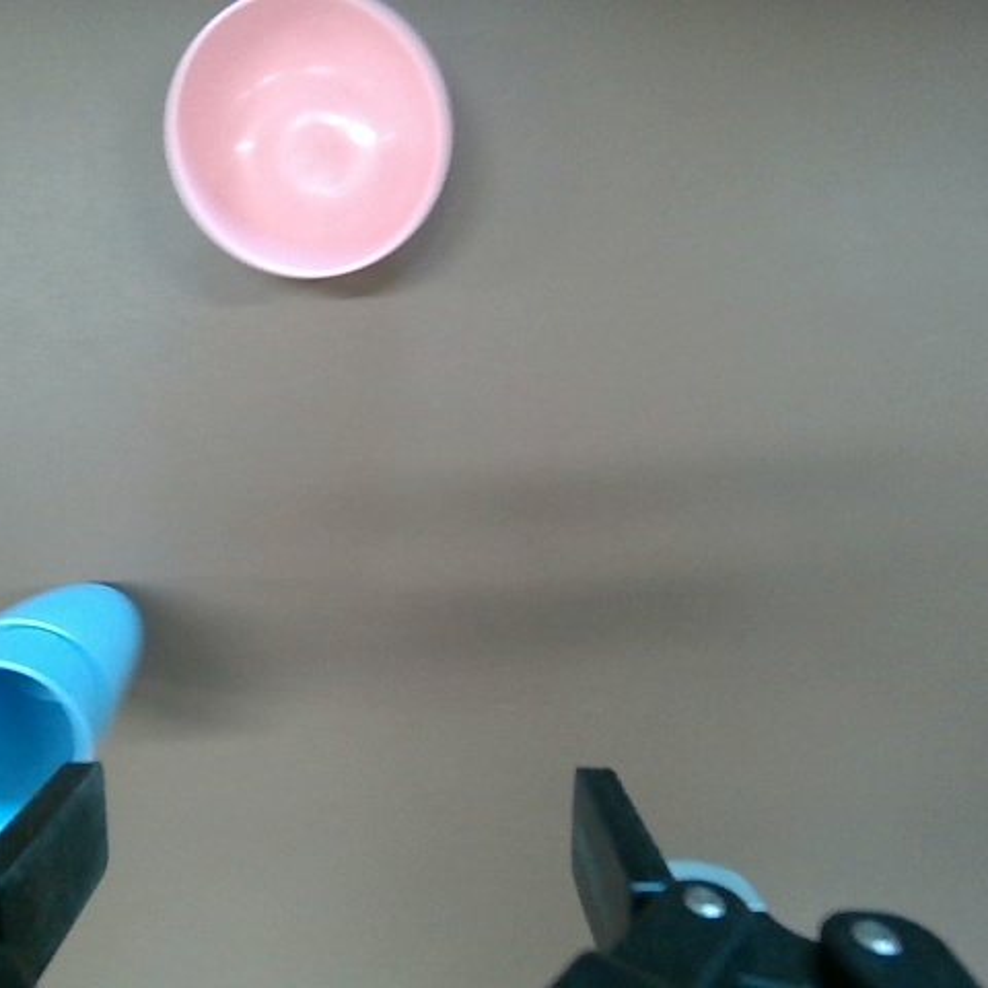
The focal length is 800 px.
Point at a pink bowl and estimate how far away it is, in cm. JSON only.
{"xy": [305, 103], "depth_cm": 42.0}
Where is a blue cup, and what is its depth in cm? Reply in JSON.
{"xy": [17, 700], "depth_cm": 41.6}
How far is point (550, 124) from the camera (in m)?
0.443
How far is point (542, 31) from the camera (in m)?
0.434
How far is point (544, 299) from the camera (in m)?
0.460
